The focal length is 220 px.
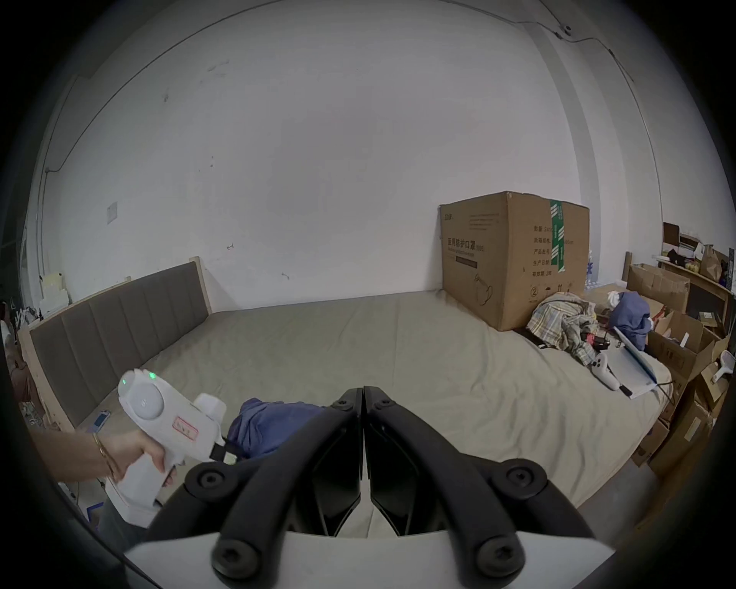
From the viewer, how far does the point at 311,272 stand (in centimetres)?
122.0

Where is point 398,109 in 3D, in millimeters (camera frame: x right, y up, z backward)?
(176, 1065, -942)

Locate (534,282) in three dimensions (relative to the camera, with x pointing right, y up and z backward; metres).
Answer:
(0.620, 0.046, -0.656)

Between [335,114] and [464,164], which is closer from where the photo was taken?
[335,114]

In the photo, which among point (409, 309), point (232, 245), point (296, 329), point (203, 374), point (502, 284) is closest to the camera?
point (203, 374)

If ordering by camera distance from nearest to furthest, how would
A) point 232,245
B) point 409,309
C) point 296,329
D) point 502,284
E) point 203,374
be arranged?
1. point 203,374
2. point 502,284
3. point 296,329
4. point 409,309
5. point 232,245

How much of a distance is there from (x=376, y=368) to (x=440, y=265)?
2.889 ft

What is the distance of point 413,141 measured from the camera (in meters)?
1.017

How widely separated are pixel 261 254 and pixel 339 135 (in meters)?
0.815

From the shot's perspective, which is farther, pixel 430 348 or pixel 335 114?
pixel 335 114

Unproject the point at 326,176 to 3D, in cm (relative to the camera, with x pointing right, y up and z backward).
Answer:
(-23.0, 64.7, -106.7)

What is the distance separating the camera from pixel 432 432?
65mm

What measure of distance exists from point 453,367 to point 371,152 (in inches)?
44.03

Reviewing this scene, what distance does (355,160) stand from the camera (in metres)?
1.048

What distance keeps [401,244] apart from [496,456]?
43.31 inches

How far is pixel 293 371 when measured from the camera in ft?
1.963

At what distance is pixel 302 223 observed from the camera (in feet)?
3.732

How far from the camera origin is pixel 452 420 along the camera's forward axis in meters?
0.381

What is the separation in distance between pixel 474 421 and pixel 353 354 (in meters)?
0.411

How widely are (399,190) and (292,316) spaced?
88.3 cm

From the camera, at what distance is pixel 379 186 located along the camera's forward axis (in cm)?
110.2

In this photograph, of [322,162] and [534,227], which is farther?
[322,162]

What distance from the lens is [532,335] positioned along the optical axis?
2.066 feet
